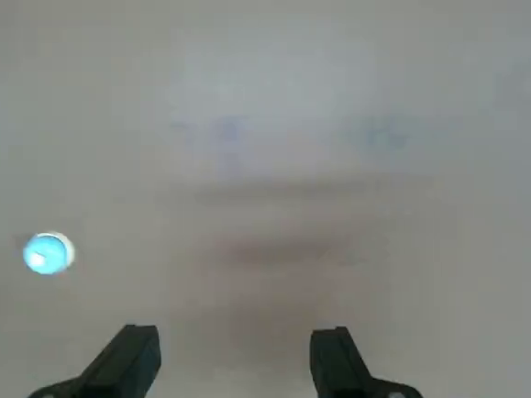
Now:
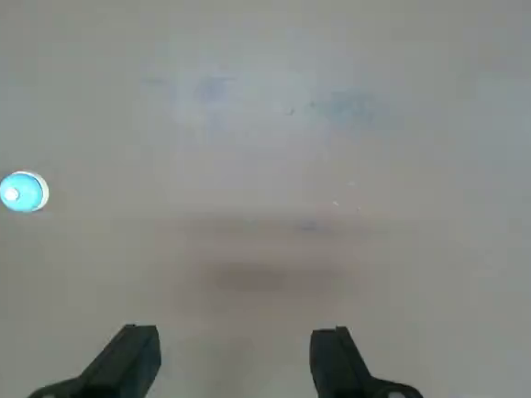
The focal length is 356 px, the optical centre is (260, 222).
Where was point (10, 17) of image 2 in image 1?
[16, 79]
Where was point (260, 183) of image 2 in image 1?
[291, 223]
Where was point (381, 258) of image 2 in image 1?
[426, 288]
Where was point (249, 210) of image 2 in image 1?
[282, 251]
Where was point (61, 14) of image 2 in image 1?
[67, 68]
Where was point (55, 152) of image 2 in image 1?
[75, 210]
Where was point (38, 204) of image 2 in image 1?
[65, 264]
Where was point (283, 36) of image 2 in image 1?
[303, 65]
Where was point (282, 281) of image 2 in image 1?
[321, 320]
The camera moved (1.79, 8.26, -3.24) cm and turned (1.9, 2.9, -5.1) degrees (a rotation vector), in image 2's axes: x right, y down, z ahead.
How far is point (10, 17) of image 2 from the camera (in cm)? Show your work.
Match in image 1: (16, 79)
Lens distortion: small
Without the rotation = (16, 79) rotated by (-1.9, -2.9, 5.1) degrees = (6, 65)
Shift in y = 65 - 17 = 48 px
Pixels from centre = 65 - 222 = -157 px
Depth = (focal length * move down - pixels from centre * move ahead) / shift = (356 * 8.26 - (-157) * (-3.24)) / 48 = (2940.56 - 508.68) / 48 = 2431.88 / 48 = 50.7 cm
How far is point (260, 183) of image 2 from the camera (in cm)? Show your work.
Match in image 1: (291, 223)
Lens distortion: small
Without the rotation = (291, 223) rotated by (-1.9, -2.9, 5.1) degrees = (272, 237)
Shift in y = 237 - 183 = 54 px
Pixels from centre = 237 - 222 = 15 px
Depth = (focal length * move down - pixels from centre * move ahead) / shift = (356 * 8.26 - 15 * (-3.24)) / 54 = (2940.56 - (-48.6)) / 54 = 2989.16 / 54 = 55.4 cm
